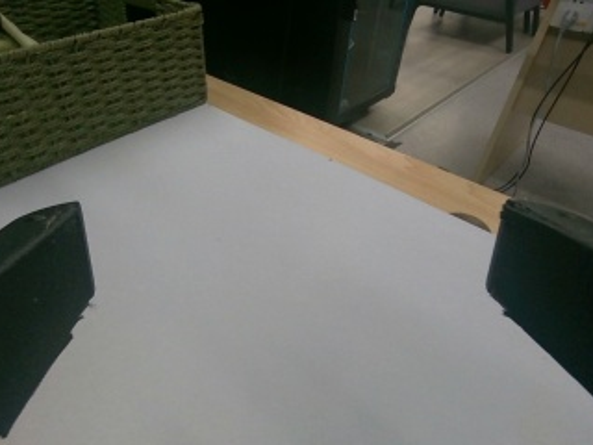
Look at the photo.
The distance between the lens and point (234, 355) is 26.6 centimetres.
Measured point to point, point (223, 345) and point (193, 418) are 5.1 centimetres apart.
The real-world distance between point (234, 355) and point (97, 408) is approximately 8.9 centimetres.
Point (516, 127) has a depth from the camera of 161.4 centimetres.
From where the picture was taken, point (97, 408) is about 23.1 centimetres away.
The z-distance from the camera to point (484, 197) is 45.7 centimetres.
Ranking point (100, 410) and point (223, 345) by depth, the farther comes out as point (223, 345).
